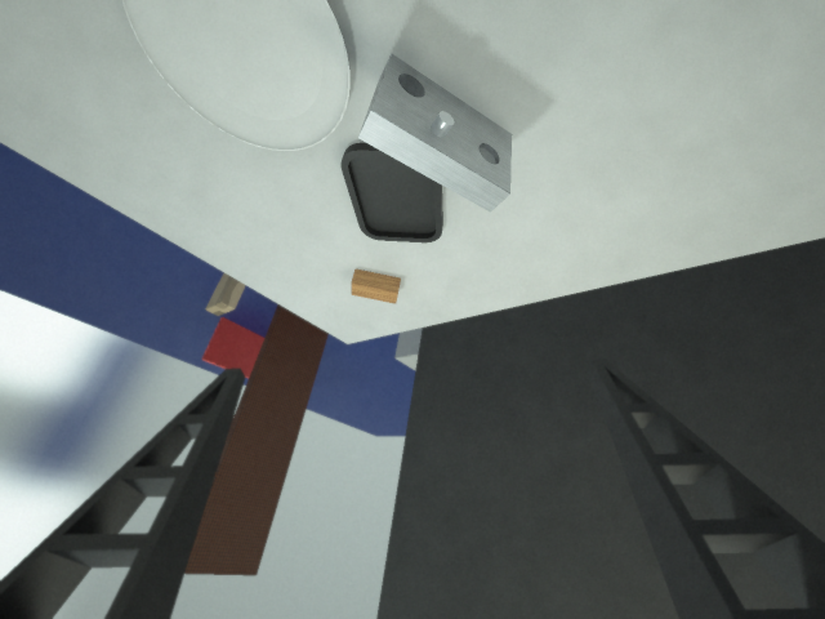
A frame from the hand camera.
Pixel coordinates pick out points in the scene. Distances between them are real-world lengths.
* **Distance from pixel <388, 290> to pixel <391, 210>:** 12.3 cm
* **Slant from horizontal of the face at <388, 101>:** 90 degrees
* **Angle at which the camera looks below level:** 30 degrees
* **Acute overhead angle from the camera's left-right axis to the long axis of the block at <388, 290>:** 8 degrees
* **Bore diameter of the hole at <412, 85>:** 2.1 cm
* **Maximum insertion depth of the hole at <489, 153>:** 0.4 cm
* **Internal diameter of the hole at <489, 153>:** 1.9 cm
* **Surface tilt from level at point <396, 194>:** 0 degrees
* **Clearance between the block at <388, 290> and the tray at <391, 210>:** 7.8 cm
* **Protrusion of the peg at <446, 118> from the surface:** 1.0 cm
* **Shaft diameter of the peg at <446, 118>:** 1.2 cm
